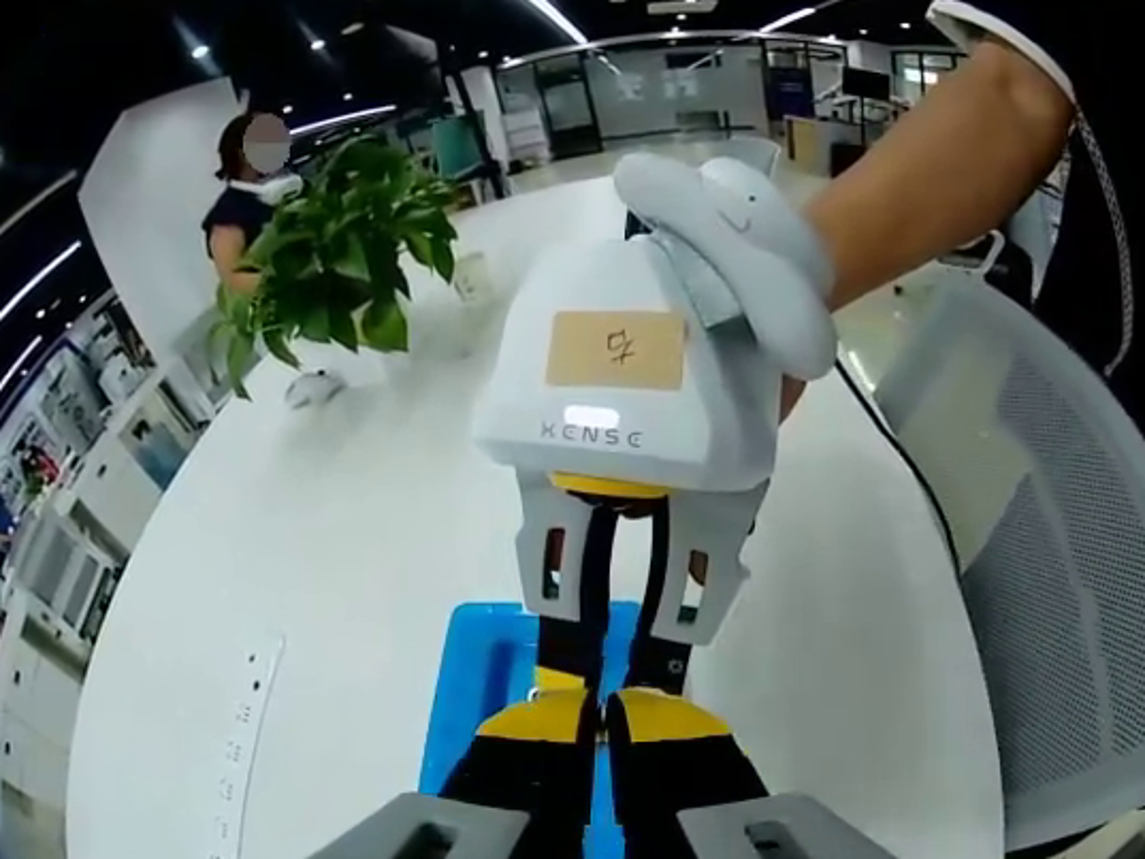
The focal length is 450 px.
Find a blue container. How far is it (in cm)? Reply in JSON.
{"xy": [493, 636], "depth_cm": 28.7}
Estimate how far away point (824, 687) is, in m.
0.237
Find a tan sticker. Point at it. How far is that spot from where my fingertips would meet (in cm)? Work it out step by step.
Where the fingertips would meet: at (613, 698), depth ~ 11.6 cm
Tan sticker: at (602, 348), depth ~ 8.0 cm
Forward = object depth - fingertip depth = 8.0 - 11.6 = -3.6 cm
Right of the fingertips ~ -0.3 cm
Down from the fingertips ~ -8.4 cm
Total distance = sqrt(forward**2 + right**2 + down**2) = sqrt((-3.6)**2 + (-0.3)**2 + (-8.4)**2) = 9.1 cm
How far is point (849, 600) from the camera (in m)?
0.270
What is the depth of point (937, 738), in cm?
19.0
